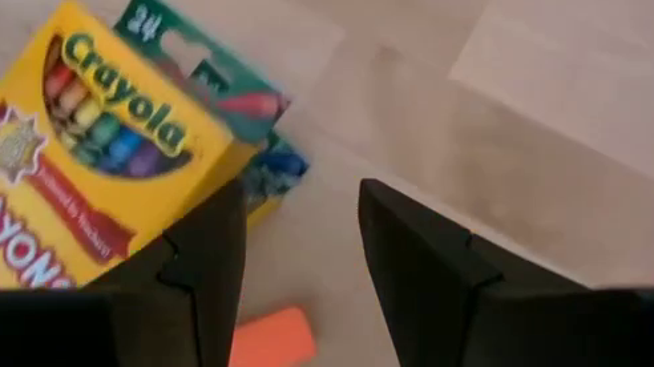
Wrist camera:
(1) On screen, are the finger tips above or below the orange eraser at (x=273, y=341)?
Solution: Above.
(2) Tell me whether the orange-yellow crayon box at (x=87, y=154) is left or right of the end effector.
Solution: left
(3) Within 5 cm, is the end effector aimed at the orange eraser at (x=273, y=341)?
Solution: No.
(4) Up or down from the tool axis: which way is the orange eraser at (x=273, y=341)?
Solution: down
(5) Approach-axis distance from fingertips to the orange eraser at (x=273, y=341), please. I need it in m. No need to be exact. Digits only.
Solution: 0.04
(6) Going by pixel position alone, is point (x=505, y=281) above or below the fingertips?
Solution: Below.
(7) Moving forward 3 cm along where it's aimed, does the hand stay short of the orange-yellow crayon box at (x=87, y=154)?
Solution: No.
